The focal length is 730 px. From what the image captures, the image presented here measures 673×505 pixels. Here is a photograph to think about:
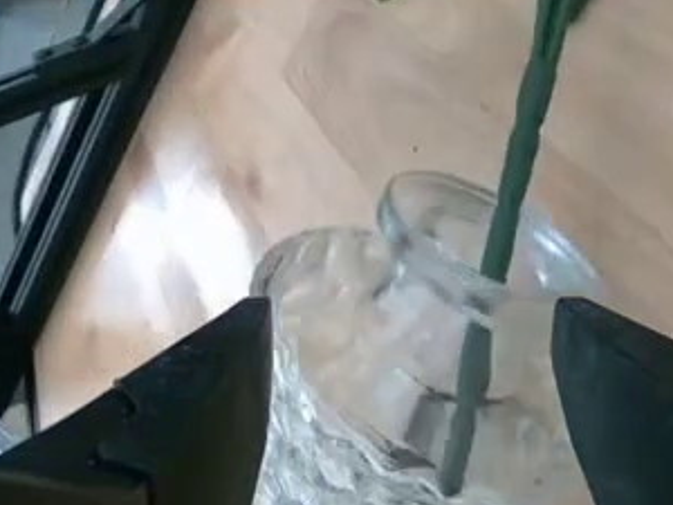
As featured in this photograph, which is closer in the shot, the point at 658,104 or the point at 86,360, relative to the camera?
the point at 658,104

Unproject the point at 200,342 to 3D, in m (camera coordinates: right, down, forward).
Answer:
(-0.016, 0.011, 0.088)

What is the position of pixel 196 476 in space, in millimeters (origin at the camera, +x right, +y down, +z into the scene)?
(-14, 22, 72)

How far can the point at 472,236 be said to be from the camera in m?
0.19

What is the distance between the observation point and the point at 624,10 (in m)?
0.17

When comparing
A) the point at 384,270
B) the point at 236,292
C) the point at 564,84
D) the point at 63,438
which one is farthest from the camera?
the point at 236,292

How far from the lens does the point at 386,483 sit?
184mm

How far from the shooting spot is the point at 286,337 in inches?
8.48

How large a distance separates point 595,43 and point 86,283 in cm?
35.5

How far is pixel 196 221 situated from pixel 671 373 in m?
0.28

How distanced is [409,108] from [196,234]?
0.467 ft

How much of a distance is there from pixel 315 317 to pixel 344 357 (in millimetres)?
17

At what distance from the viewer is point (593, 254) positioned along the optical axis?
0.16 meters

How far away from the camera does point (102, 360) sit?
1.292 ft

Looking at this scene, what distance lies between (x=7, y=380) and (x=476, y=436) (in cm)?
41.0

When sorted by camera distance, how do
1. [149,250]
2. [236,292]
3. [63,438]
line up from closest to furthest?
[63,438]
[236,292]
[149,250]

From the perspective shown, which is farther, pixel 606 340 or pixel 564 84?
pixel 564 84

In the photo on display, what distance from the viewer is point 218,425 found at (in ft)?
0.26

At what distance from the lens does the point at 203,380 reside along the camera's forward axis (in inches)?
3.03

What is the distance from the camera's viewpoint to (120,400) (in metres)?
0.07

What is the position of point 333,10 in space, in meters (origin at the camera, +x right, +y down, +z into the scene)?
(-0.001, -0.094, 0.275)

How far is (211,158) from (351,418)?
0.585ft
